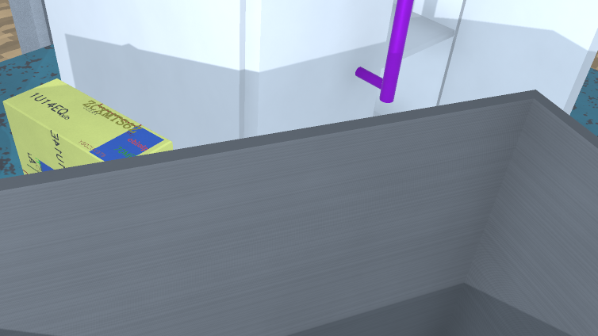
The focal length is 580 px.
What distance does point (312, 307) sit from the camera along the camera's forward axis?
0.331 m

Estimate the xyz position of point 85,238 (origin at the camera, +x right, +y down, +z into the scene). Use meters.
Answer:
(-0.087, 0.029, 0.239)

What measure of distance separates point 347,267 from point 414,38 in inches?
11.27

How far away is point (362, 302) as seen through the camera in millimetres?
348

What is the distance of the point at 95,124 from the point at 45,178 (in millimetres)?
114

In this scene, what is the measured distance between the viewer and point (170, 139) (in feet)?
1.604

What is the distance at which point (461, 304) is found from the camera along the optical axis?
38.8cm

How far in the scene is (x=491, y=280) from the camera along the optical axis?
35.3 centimetres

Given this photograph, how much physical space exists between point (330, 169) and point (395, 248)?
0.084 metres

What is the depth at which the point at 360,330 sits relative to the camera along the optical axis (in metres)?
0.367

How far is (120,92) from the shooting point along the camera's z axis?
0.524m

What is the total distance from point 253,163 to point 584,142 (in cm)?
15.4

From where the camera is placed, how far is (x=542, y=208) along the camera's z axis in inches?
11.86

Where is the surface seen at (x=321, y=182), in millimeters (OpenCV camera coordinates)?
(11, 7, 272)

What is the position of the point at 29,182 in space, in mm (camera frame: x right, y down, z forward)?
(-99, 5, 216)

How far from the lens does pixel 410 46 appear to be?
1.706ft
